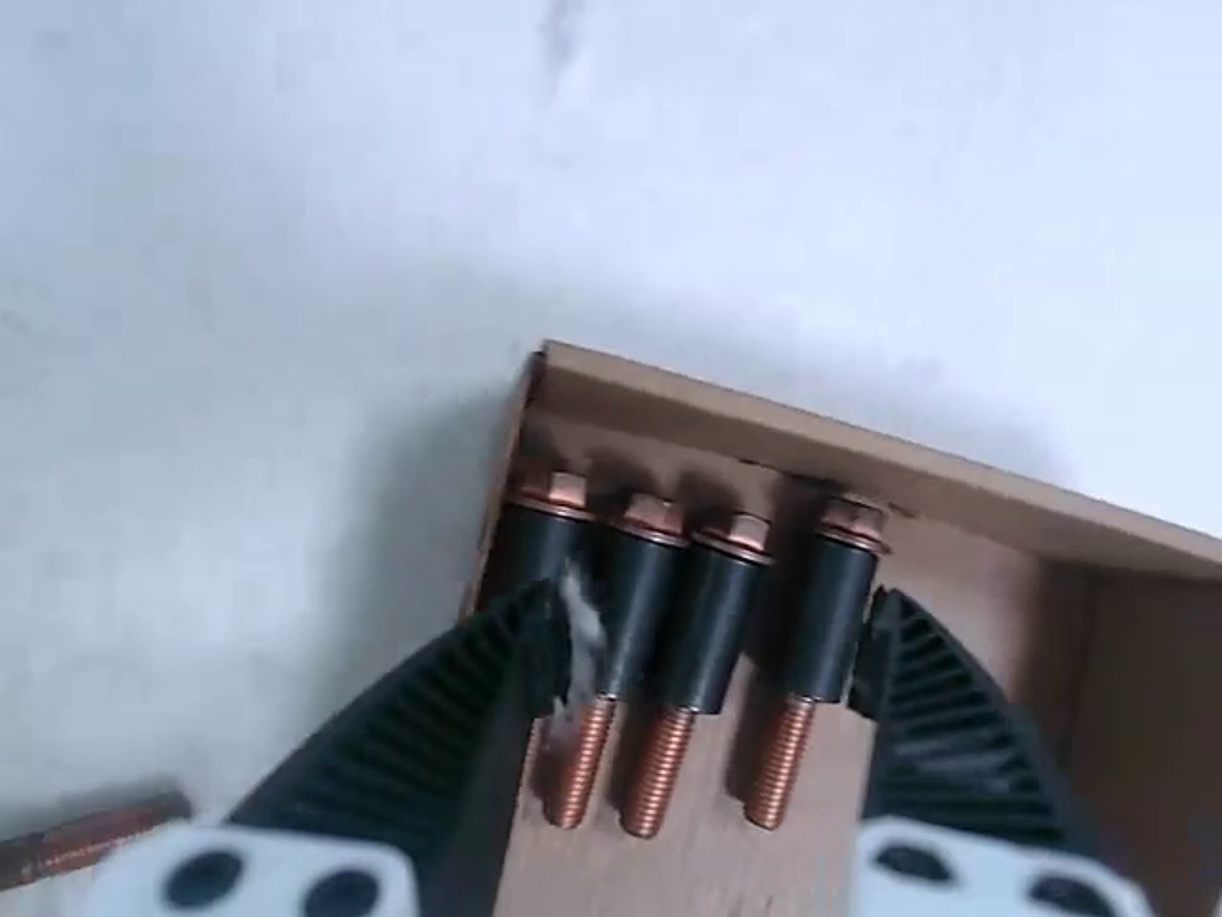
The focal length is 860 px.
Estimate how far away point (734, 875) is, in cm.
19.5
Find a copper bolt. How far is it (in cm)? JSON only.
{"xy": [669, 740], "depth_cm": 18.0}
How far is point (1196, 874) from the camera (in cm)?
17.3
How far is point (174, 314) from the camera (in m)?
0.181
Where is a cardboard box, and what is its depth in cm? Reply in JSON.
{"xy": [1083, 600], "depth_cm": 21.1}
